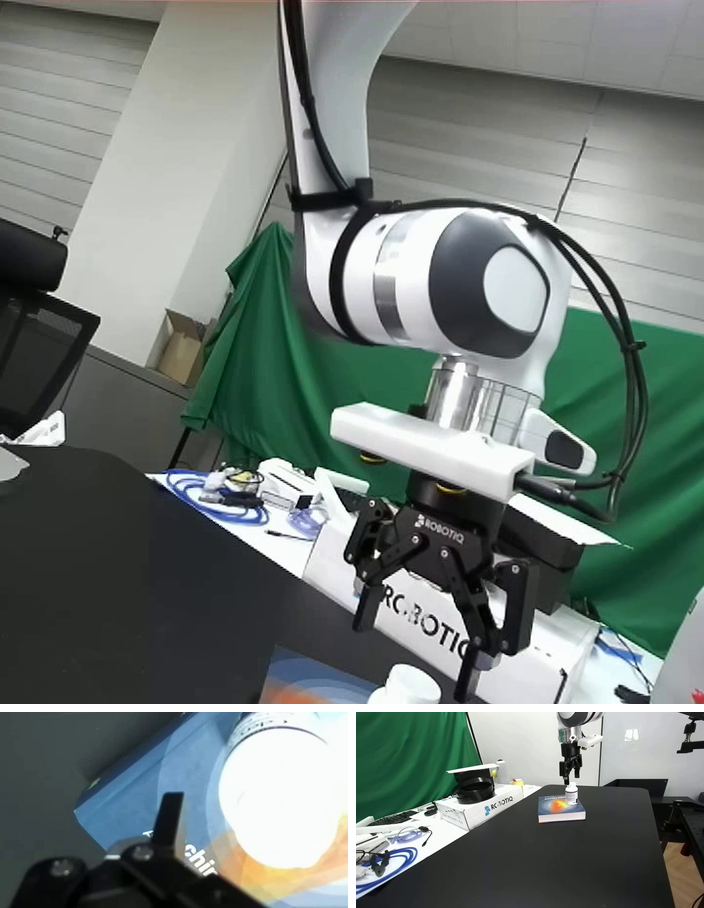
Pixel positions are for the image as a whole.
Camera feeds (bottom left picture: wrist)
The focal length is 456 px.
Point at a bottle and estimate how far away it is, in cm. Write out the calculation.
Location: (278, 792)
Opposite edges: (218, 792), (333, 776)
Apparent span = sqrt((333 - 218)**2 + (792 - 776)**2) = 116 px
Actual span ~ 4.9 cm
Distance = focal length * actual span / apparent span = 456 * 4.9 / 116 = 19.3 cm
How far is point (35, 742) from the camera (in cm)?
32.8
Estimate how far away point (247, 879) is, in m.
0.30
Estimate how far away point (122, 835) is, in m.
0.30
